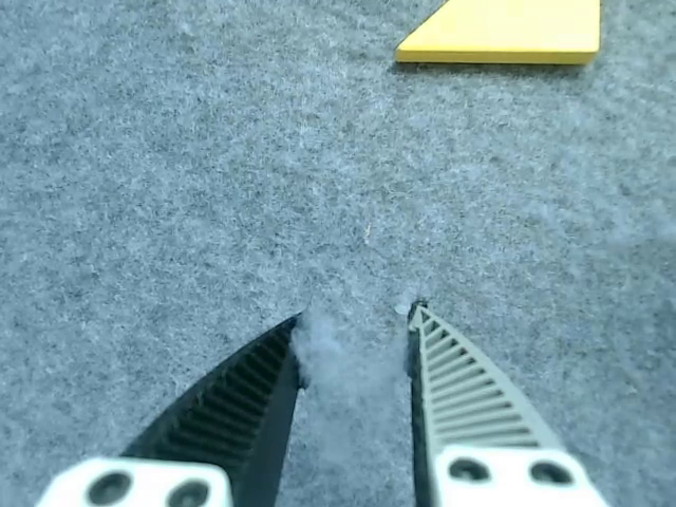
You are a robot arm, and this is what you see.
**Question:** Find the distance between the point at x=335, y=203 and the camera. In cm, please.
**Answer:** Somewhere near 17.3 cm.

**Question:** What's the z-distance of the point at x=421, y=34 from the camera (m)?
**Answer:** Estimated at 0.167 m.

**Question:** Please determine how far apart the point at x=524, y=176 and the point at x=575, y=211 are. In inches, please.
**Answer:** The distance is about 0.8 in.

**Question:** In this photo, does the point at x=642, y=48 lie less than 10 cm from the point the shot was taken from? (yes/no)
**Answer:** No.

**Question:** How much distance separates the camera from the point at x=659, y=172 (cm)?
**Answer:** Estimated at 16.2 cm.

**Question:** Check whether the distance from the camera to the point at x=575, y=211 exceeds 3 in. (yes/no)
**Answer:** Yes.

